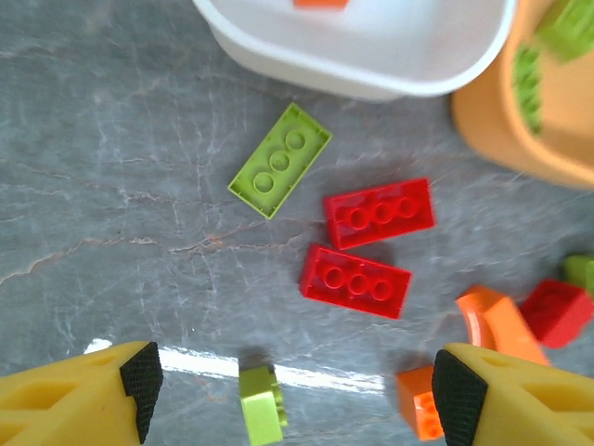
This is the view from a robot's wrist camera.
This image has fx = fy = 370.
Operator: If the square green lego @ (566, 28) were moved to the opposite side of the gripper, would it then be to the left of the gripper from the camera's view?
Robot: yes
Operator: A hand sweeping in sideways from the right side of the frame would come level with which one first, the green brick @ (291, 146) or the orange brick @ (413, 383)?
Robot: the orange brick
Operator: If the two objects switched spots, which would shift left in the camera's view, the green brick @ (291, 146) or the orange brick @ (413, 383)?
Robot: the orange brick
